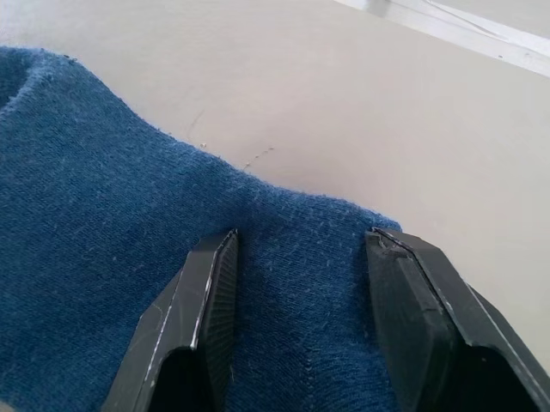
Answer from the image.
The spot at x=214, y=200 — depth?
0.096 metres
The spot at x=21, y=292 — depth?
0.085 metres
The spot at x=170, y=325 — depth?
0.062 metres
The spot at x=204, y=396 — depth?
0.066 metres
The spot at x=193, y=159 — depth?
0.098 metres
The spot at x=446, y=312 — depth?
0.061 metres
